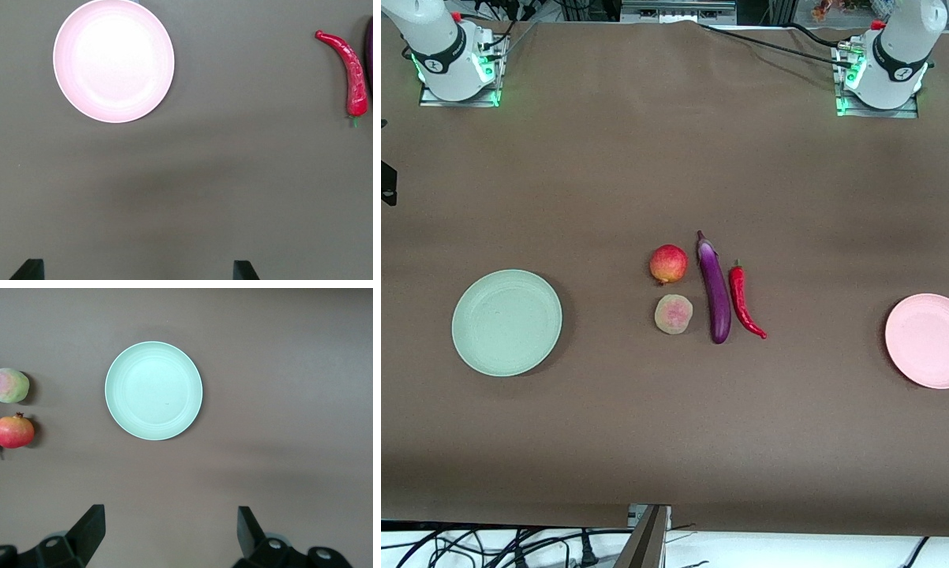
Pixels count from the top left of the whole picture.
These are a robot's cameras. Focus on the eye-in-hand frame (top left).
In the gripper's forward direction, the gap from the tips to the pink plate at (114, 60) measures 39.1 centimetres.
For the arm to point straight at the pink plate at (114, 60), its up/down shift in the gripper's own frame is 17.3 centimetres up.
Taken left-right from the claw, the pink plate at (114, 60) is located 6.8 centimetres left.
